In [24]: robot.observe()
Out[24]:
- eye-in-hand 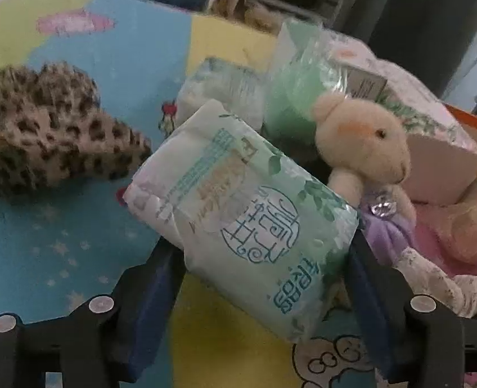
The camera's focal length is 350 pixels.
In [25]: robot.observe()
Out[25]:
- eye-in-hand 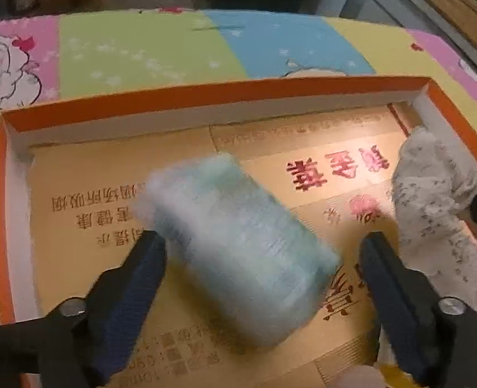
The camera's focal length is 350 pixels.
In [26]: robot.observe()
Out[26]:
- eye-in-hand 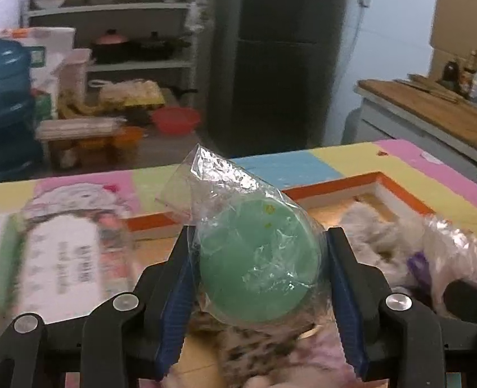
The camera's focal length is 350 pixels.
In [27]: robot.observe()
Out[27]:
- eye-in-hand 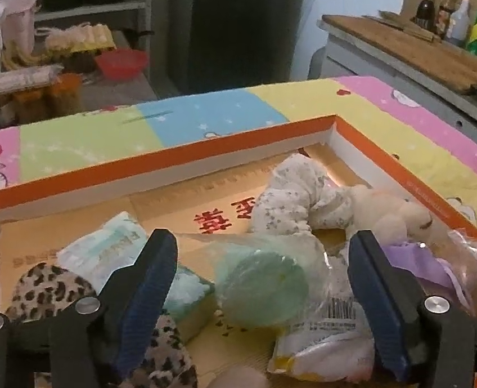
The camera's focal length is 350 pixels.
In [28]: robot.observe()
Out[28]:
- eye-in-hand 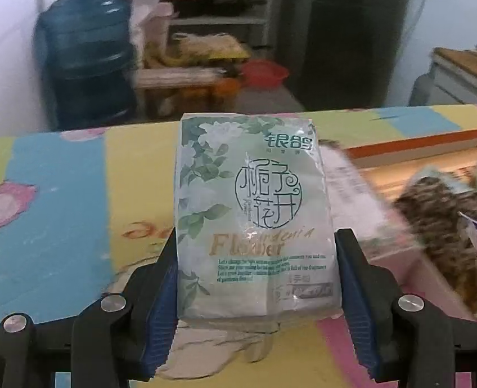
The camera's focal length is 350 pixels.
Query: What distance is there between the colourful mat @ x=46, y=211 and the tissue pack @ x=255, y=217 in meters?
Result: 0.269
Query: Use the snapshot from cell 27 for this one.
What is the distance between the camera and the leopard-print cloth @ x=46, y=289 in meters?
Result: 0.129
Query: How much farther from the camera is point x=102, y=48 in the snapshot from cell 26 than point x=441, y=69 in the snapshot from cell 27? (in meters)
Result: 1.002
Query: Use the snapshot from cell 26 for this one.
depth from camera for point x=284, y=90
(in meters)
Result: 2.028
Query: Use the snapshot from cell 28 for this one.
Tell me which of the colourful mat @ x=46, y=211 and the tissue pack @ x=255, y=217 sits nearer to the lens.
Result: tissue pack
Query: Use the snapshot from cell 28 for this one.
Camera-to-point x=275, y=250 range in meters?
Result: 0.106
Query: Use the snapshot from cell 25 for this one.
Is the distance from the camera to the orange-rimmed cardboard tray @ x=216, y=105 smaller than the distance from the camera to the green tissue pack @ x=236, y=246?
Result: no
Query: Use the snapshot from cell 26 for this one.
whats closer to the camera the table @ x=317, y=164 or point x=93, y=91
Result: table @ x=317, y=164
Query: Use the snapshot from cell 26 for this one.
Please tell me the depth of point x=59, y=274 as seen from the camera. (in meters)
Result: 0.197
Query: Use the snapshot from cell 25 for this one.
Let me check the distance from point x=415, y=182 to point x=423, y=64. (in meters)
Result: 0.252
